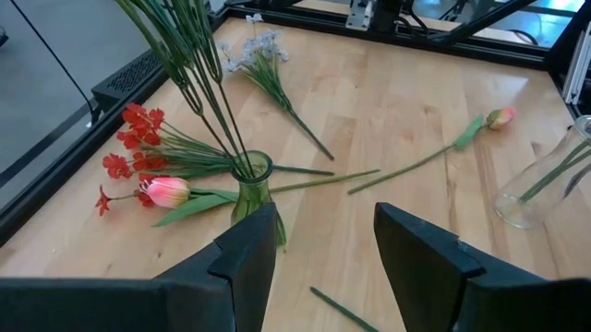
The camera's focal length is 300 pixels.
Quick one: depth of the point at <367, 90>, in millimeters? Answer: 556 mm
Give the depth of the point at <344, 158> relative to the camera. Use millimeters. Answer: 440 mm
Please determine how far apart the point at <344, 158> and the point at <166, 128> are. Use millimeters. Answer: 275 mm
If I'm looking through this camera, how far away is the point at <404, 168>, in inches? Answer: 16.9 in
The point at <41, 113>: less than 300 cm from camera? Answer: yes
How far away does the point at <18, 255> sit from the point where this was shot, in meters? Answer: 0.323 m
